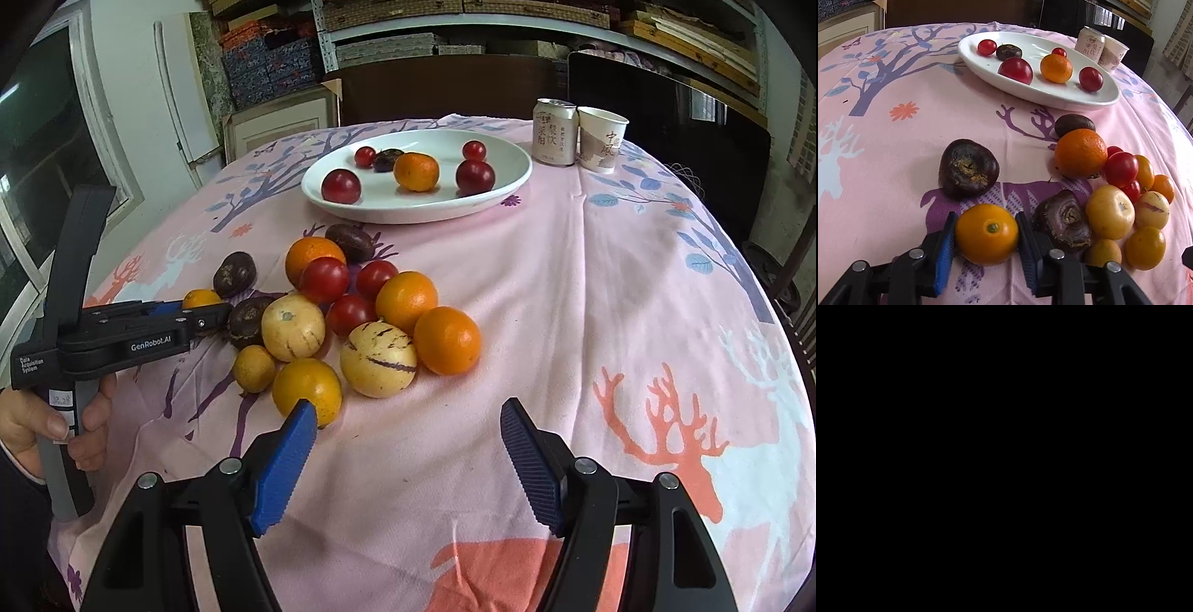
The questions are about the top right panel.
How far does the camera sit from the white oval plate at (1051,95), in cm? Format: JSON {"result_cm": 18.2}
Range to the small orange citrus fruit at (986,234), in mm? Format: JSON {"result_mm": 86}
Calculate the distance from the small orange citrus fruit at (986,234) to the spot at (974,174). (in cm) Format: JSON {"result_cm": 5.1}
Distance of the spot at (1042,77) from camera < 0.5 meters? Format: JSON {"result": true}
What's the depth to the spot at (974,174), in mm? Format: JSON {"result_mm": 129}
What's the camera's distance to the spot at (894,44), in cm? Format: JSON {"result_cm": 31.0}
